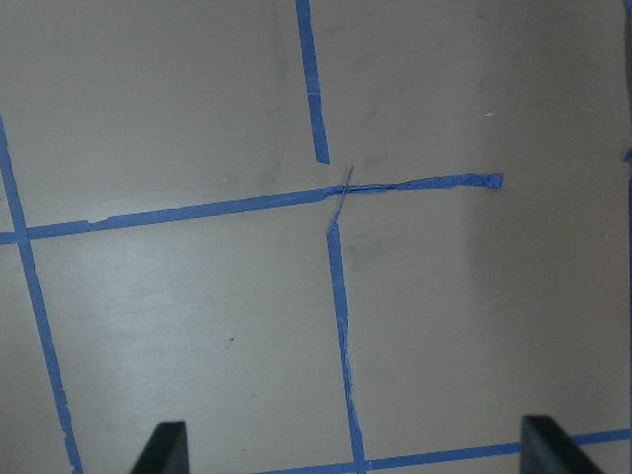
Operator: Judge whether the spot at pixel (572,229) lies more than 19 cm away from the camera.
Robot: Yes.
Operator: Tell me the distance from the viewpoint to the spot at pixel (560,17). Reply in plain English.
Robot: Approximately 40.2 cm.
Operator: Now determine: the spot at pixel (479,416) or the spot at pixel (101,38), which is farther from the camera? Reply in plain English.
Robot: The spot at pixel (479,416), I'd say.
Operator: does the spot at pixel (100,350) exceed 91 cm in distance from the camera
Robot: No.
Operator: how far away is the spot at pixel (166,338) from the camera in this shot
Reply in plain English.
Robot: Roughly 44.9 cm from the viewpoint.
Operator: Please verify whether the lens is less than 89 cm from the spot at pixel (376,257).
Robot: Yes.
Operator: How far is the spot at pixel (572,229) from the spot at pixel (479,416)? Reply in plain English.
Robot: About 17.3 cm.
